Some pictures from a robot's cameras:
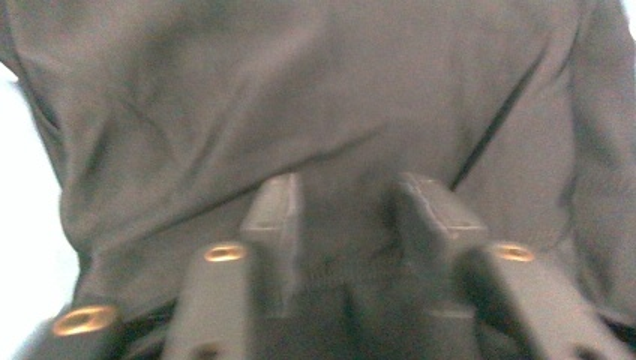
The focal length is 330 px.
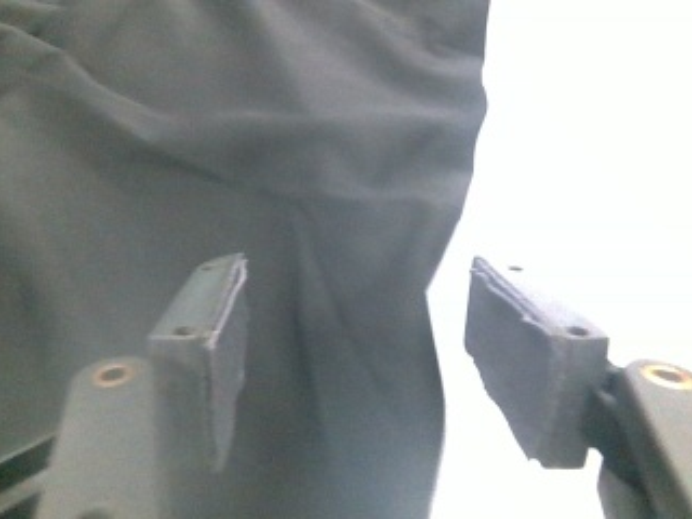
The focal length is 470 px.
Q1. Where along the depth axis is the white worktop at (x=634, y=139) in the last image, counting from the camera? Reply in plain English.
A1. Roughly 8 inches.

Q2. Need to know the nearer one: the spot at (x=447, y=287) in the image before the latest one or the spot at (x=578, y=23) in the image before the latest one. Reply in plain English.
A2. Should be the spot at (x=447, y=287) in the image before the latest one.

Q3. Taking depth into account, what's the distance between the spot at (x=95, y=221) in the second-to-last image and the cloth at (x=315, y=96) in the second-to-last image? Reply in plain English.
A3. That's roughly 3 inches.

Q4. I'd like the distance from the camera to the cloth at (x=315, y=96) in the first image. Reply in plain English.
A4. Depth: 5 inches.

